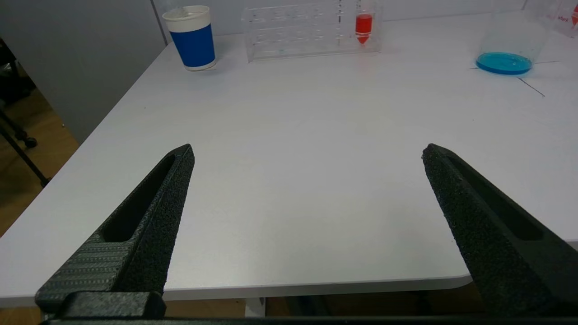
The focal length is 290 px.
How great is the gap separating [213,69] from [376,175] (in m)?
0.379

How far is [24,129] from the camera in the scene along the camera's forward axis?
2.090 meters

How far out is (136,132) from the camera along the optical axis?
1.300ft

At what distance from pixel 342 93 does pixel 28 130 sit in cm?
256.2

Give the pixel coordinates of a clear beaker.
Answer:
(505, 45)

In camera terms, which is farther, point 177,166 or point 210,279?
point 210,279

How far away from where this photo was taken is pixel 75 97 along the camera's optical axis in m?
0.867

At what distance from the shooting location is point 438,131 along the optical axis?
13.37 inches

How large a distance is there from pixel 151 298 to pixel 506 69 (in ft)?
1.743

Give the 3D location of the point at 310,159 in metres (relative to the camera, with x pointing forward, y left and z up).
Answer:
(0.322, -0.027, 0.001)

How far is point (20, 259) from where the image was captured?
254 mm

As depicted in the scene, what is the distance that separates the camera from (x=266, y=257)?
23.5 cm

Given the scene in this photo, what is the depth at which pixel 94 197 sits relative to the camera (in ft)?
0.999

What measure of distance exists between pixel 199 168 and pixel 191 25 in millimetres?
281

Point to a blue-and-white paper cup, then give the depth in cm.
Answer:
[192,36], 48.8 cm

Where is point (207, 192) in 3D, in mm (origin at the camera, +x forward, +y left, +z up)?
(296, 79, -33)

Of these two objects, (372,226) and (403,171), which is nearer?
(372,226)

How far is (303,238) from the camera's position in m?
0.246

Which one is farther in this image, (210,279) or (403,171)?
(403,171)
